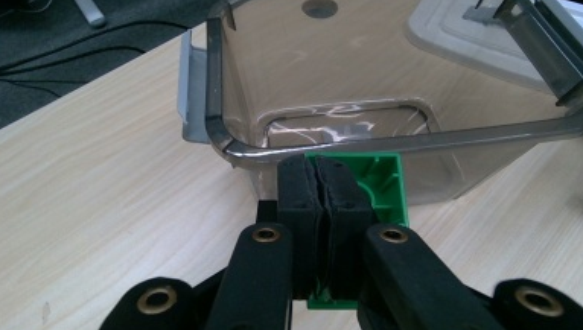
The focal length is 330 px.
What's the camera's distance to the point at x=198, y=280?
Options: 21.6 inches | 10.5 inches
10.5 inches
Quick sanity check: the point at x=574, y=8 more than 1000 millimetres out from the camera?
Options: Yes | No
No
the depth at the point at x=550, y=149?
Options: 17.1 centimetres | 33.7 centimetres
33.7 centimetres
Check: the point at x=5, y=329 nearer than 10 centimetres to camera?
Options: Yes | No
No
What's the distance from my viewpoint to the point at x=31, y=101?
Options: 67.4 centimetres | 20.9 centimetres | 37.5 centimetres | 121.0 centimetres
121.0 centimetres
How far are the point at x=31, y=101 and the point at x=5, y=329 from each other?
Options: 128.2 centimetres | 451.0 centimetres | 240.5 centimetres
128.2 centimetres
